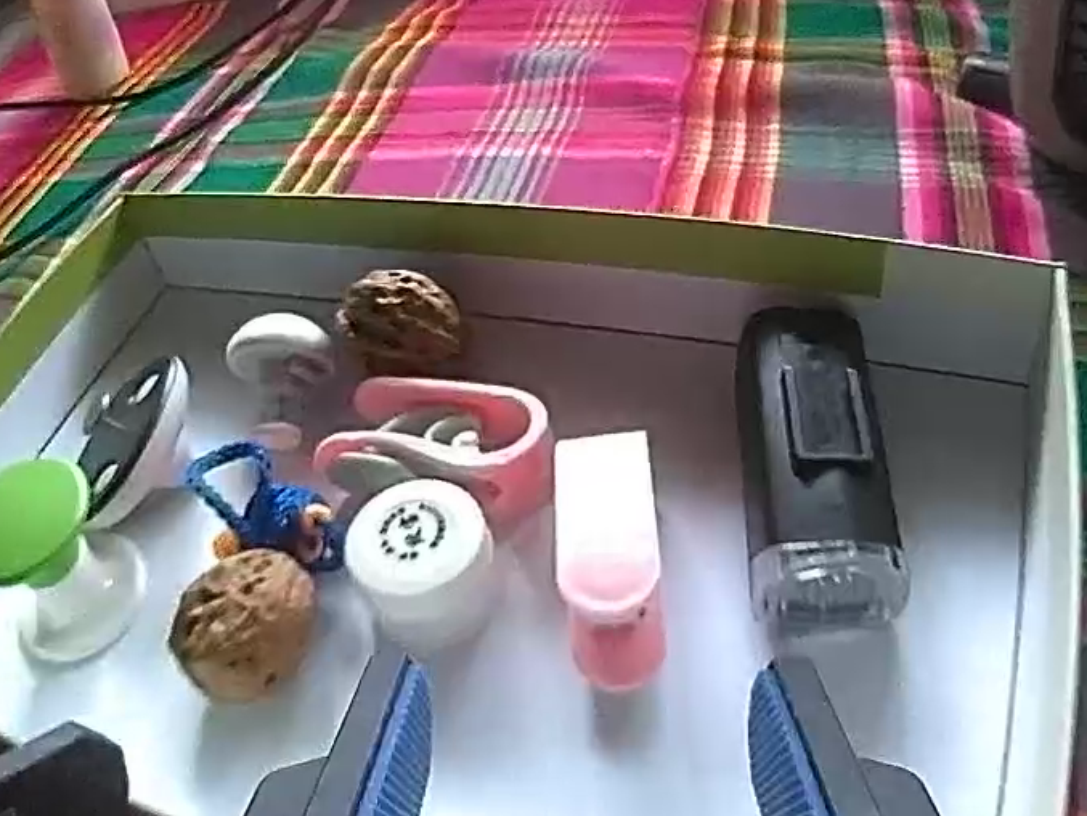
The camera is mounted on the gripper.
Compared with panning left, does panning the camera right carry less or more chance of the black flashlight blocking the middle of the view?
[A] less
[B] more
Answer: [B] more
If you counted objects on each side of the photo's vertical midline, which side's count, right or left, would leave out the black flashlight?
[A] left
[B] right
Answer: [A] left
